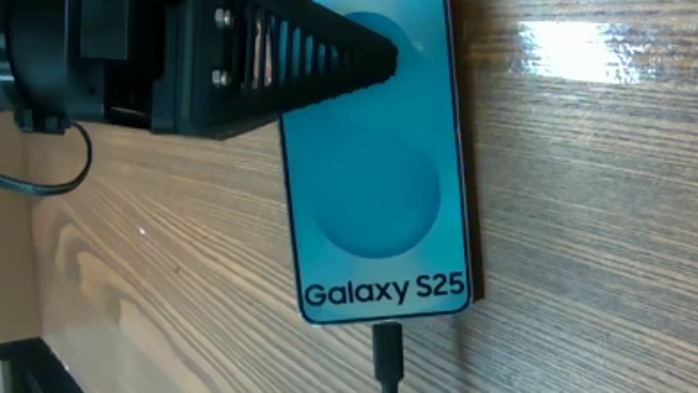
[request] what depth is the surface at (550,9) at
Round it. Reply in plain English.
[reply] The estimated depth of the surface at (550,9) from the camera is 20 cm.
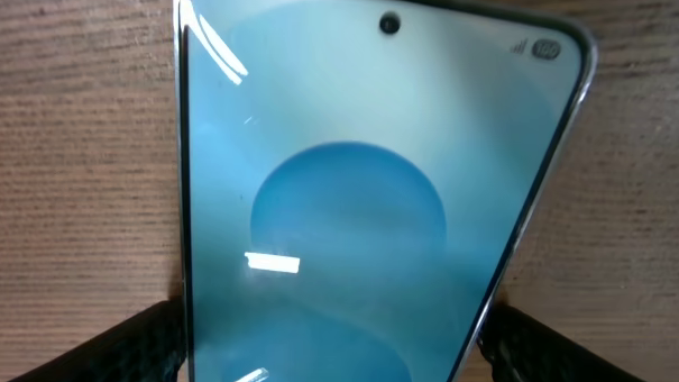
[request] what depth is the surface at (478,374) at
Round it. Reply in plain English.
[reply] The estimated depth of the surface at (478,374) from the camera is 11 cm.
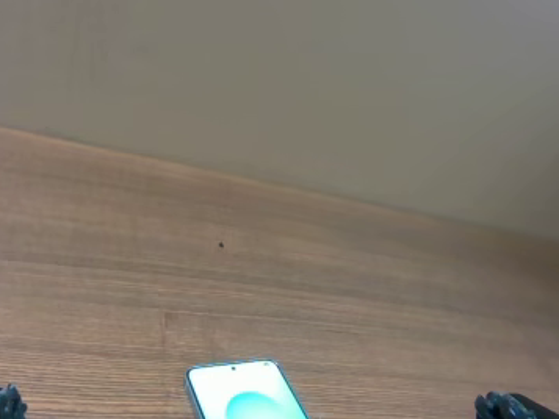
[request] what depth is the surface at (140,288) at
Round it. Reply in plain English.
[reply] The estimated depth of the surface at (140,288) from the camera is 39 cm.
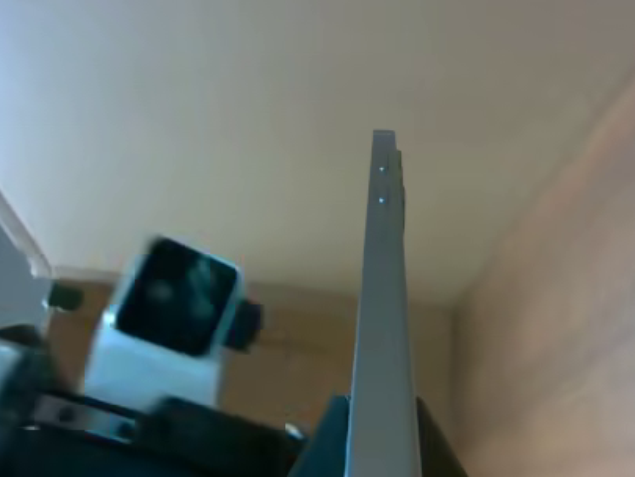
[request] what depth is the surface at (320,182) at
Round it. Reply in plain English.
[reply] The estimated depth of the surface at (320,182) from the camera is 69 cm.
